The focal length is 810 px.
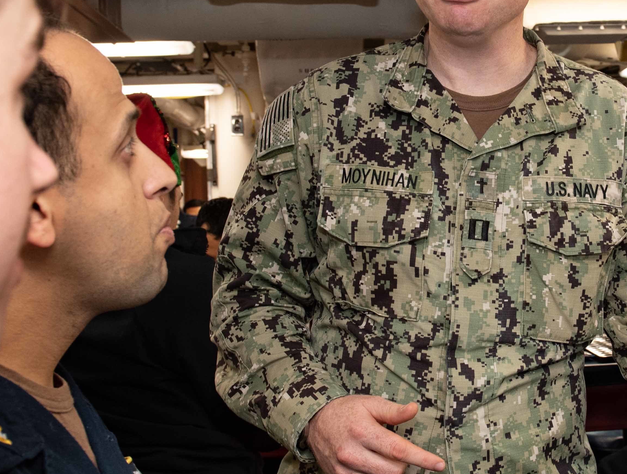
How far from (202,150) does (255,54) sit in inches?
293

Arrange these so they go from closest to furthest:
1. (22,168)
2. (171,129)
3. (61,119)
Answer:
(22,168)
(61,119)
(171,129)

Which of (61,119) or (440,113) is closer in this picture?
(61,119)

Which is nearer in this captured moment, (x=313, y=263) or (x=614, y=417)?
(x=313, y=263)

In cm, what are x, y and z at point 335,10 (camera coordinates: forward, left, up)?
(452, -12, 128)

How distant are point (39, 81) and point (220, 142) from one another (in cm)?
779

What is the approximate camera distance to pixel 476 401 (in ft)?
5.13

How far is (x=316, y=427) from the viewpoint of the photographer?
1403mm

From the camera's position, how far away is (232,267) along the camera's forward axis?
172 cm

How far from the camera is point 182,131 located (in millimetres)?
16527

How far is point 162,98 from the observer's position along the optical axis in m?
9.65

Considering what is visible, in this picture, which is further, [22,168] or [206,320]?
[206,320]

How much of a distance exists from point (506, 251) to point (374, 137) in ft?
1.16

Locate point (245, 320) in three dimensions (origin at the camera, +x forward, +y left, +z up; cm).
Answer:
(164, 14, -17)

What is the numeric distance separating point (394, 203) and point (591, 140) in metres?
0.43

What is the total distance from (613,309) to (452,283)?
375mm

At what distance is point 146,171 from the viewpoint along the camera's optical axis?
131 centimetres

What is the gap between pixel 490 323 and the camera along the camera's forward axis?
1.59 m

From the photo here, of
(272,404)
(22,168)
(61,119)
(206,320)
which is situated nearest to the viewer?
(22,168)

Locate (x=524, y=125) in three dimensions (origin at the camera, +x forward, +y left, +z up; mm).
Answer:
(1673, -428, 228)

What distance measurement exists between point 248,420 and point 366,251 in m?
0.40

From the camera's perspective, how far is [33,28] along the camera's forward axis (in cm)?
53

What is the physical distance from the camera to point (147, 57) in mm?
7680
